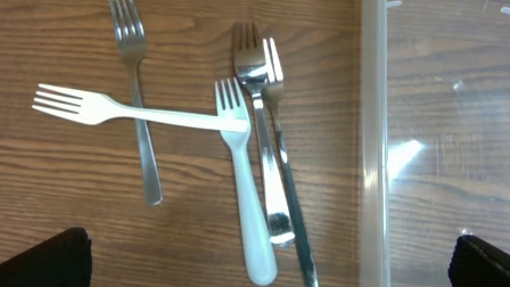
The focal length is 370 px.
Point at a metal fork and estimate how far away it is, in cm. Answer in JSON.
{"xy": [251, 64], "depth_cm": 30.8}
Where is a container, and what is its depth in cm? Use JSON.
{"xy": [498, 35], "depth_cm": 32.5}
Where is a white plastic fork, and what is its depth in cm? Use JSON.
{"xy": [85, 107], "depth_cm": 30.5}
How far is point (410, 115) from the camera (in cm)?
30.8
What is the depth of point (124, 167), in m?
0.297
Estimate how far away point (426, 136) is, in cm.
30.4
